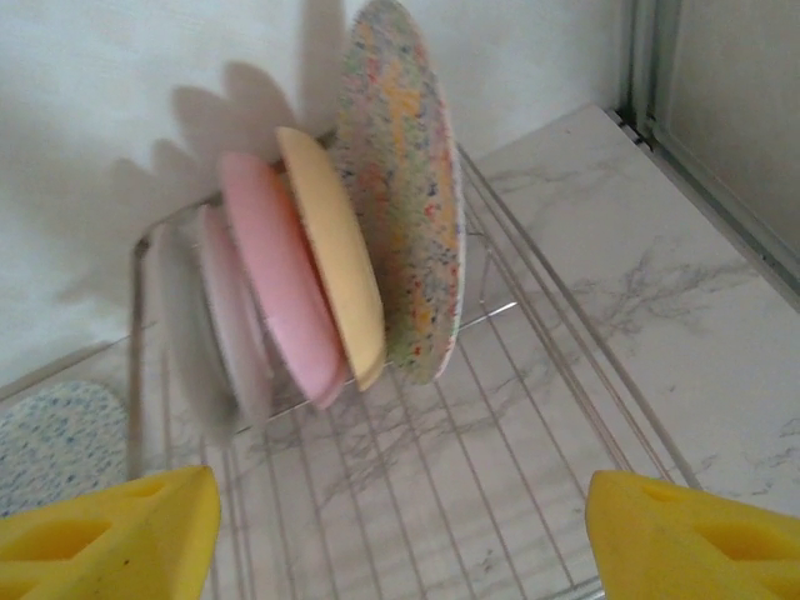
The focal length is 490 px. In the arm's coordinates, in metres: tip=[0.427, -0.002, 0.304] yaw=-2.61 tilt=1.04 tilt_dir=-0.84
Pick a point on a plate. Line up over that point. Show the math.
Plate: at (234, 318)
Going straight down, the gripper lands at: (548, 586)
Error right in the picture ≈ -0.155 m
Error up in the picture ≈ 0.141 m
Picture right, in the arm's axes = (cos(yaw), sin(yaw)) = (cos(-2.61), sin(-2.61)) = (-0.862, -0.507)
Picture up, in the arm's axes = (-sin(yaw), cos(yaw)) = (0.507, -0.862)
Move = error right × picture right + error up × picture up = -0.155 × (-0.862, -0.507) + 0.141 × (0.507, -0.862) = (0.205, -0.043) m
New position = tip + move = (0.427, -0.002) + (0.205, -0.043) = (0.632, -0.045) m
Length of the move = √(0.205² + (-0.043)²) = 0.209 m
Already lined up (within 0.02 m)? 0.209 ≥ 0.02, so no
